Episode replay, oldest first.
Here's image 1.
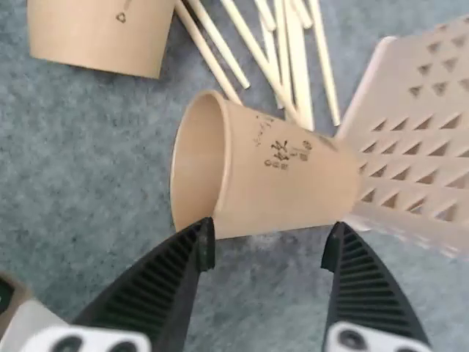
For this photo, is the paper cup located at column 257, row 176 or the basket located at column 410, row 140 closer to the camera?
paper cup
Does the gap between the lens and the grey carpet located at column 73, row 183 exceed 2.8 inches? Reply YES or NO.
YES
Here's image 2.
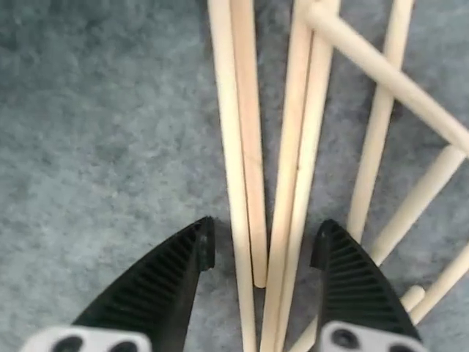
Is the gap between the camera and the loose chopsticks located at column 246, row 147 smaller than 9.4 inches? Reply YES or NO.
YES
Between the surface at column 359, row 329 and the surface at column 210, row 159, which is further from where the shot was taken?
surface at column 210, row 159
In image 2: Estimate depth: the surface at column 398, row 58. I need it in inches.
3.8
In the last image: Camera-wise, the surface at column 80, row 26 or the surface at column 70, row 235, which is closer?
surface at column 80, row 26
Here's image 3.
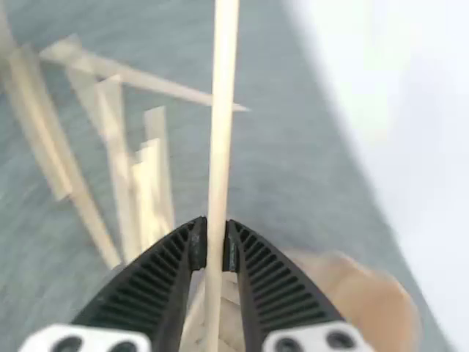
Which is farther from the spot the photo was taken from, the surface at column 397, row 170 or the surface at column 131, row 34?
surface at column 397, row 170
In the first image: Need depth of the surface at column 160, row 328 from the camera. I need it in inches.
3.2
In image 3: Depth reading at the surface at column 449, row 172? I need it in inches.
15.2
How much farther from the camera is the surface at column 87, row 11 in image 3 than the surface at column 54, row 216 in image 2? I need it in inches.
7.4
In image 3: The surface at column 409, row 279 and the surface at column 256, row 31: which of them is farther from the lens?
surface at column 409, row 279
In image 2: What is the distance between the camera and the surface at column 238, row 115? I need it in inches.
4.0
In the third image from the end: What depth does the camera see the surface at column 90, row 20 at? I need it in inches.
4.8
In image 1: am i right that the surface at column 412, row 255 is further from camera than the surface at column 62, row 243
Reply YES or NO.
YES
